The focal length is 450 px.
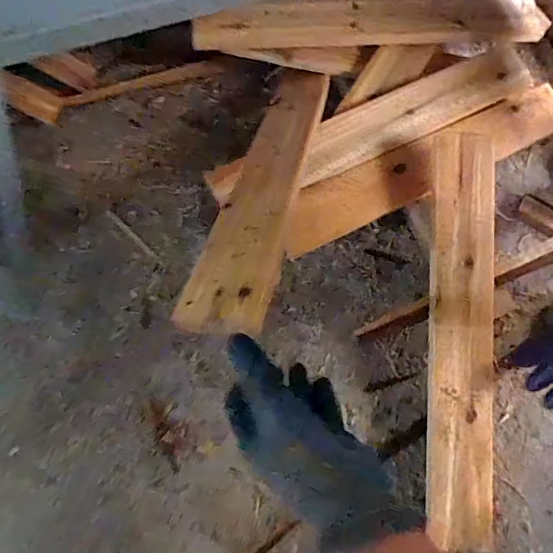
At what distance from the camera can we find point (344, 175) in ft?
1.875

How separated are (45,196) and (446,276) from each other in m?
0.547

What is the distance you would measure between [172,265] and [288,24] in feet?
1.181

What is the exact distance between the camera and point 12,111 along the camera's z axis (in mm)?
620

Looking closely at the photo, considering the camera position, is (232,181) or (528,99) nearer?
(232,181)

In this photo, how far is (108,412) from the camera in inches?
22.46

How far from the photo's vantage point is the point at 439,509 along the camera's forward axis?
0.522m

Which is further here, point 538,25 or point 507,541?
point 538,25

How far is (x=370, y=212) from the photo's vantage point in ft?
1.905

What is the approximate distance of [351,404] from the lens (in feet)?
1.883

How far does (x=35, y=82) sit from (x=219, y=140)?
0.871 feet

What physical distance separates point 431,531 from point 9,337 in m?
0.567

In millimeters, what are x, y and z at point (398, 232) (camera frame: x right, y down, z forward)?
(175, -64, 644)

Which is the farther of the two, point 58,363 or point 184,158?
point 184,158

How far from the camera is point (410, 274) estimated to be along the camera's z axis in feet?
2.074

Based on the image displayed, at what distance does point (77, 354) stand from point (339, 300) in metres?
0.353

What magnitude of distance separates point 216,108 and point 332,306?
0.345 m

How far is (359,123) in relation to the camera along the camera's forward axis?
0.586 metres

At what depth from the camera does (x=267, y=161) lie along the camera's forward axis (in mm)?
531

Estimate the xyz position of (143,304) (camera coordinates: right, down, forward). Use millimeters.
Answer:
(-178, 37, 599)

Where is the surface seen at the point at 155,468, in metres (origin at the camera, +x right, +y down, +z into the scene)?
(-0.148, 0.235, 0.550)
